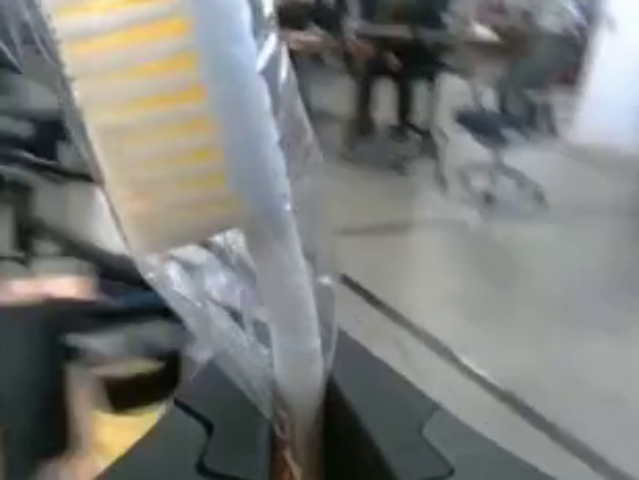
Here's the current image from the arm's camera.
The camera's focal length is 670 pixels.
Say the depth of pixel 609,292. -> 329.9 cm or so.
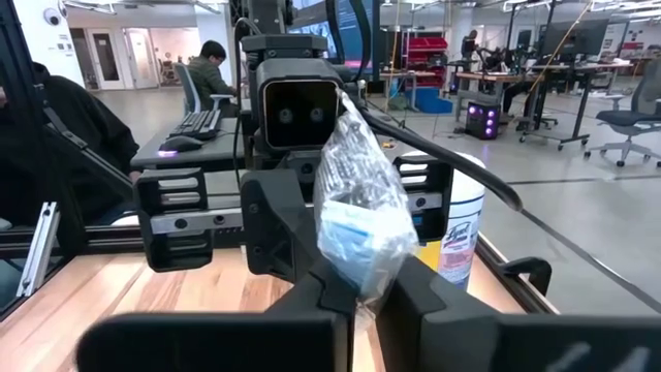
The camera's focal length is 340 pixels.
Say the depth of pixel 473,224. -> 39.2 cm or so.
